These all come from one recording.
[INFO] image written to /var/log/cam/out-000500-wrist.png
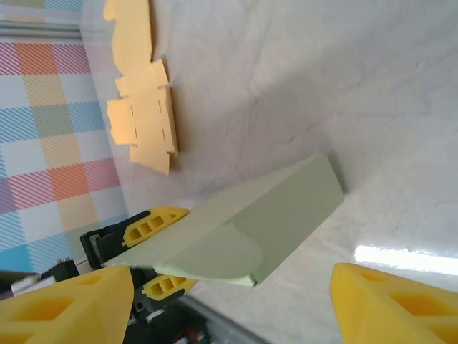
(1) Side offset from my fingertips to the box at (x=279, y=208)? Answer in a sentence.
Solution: Laterally, the box at (x=279, y=208) lies away from the gripper tips by 3.0 cm right.
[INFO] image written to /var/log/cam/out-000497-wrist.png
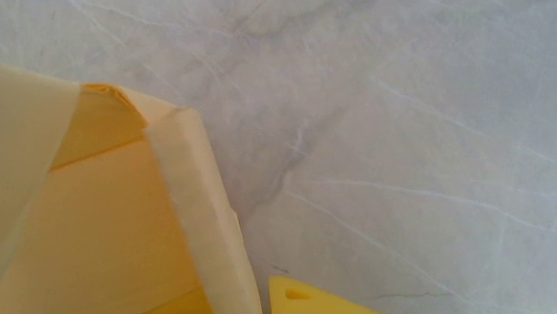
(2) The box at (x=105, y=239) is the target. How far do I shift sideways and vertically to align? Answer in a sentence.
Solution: Centering the claw on the box at (x=105, y=239) means moving it 4.0 cm left and 1.3 cm up.
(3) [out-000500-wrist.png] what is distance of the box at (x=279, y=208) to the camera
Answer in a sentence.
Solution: Measured from the camera, the box at (x=279, y=208) is 16.5 cm away.
